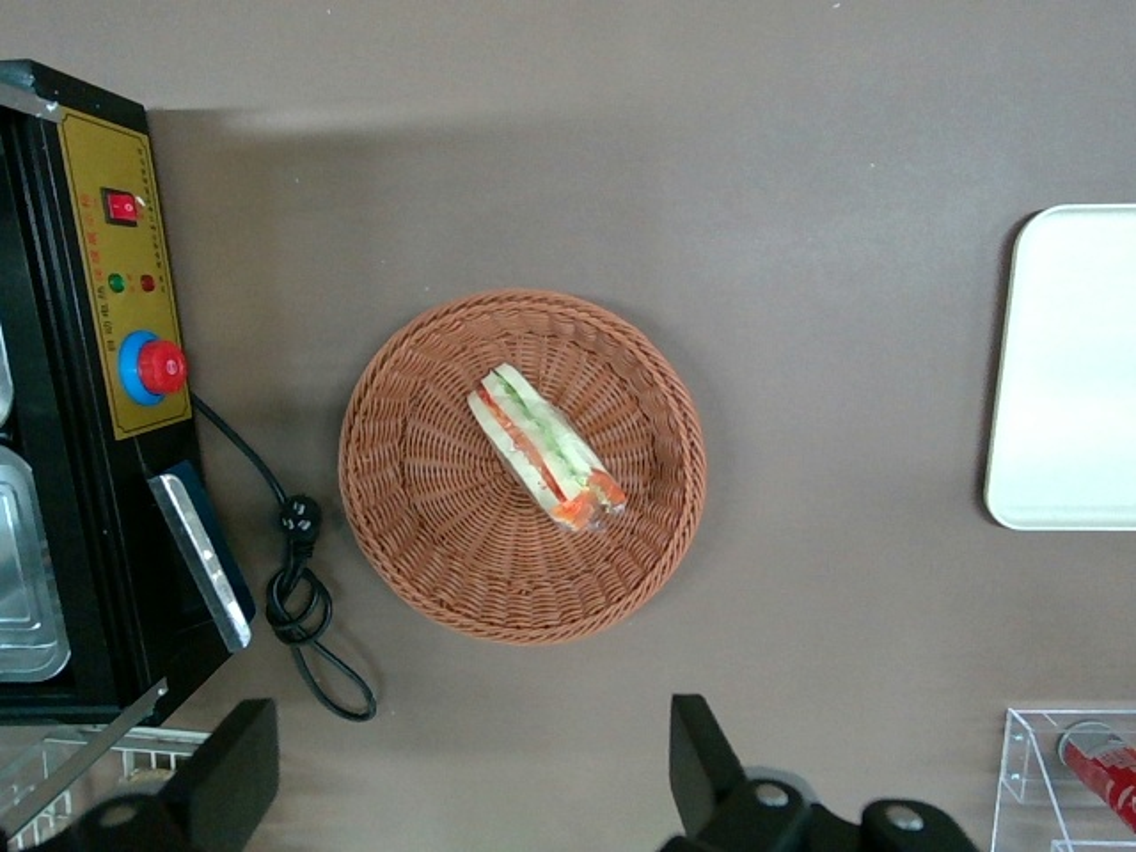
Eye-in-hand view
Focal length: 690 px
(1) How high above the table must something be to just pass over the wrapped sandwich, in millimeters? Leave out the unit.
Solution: 129
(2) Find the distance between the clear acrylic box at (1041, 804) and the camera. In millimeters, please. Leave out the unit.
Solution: 640
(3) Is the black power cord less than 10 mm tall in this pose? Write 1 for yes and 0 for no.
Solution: 0
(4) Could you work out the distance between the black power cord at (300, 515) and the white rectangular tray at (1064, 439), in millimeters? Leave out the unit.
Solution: 649
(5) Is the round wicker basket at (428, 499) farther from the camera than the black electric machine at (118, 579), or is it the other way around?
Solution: round wicker basket
